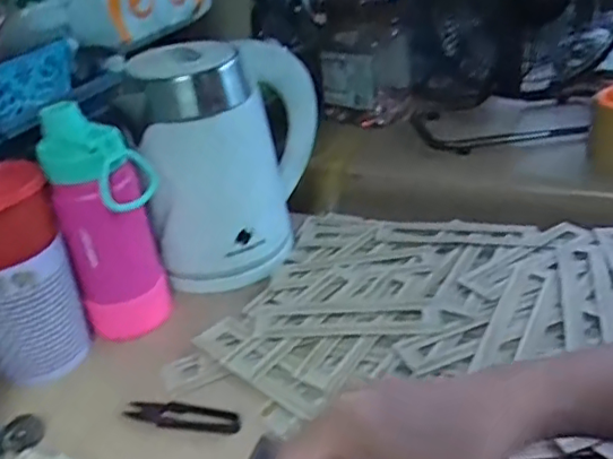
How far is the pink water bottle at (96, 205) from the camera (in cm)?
56.2
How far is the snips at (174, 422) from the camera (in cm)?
50.0
